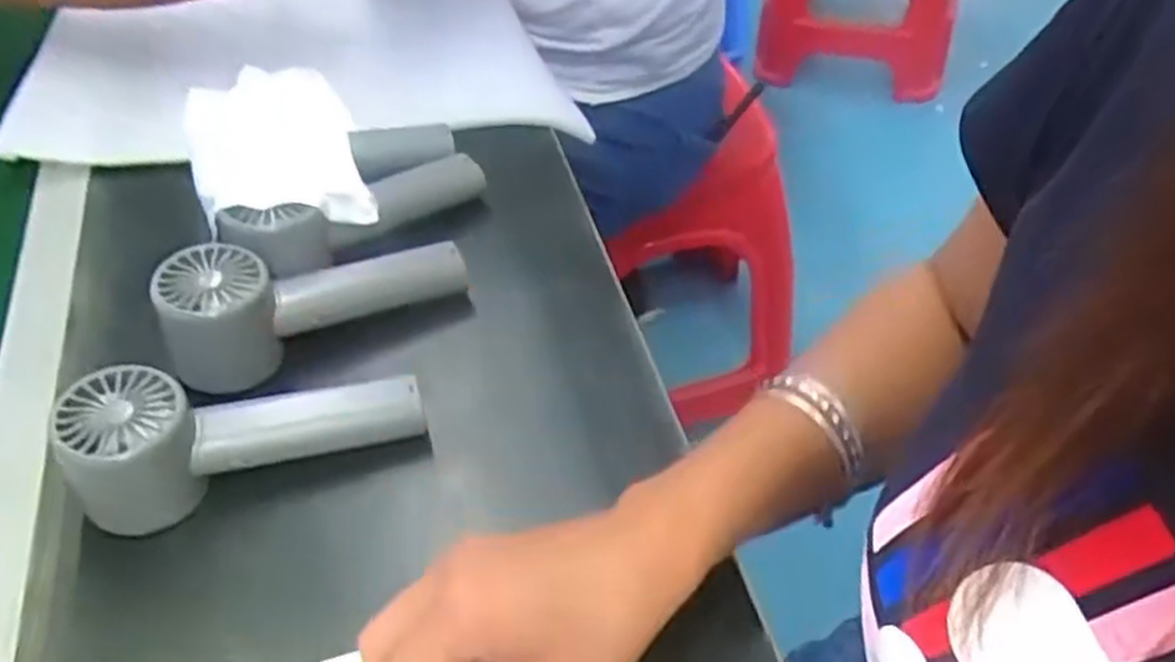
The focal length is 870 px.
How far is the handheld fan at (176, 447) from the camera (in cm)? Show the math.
Endpoints: (79, 499), (413, 376)
Physical span ≈ 16.7 cm
Span in the image = √((413 - 79)² + (499 - 376)²) = 356 px
Depth = focal length · physical span / span in the image = 870 · 16.7 / 356 = 40.8 cm
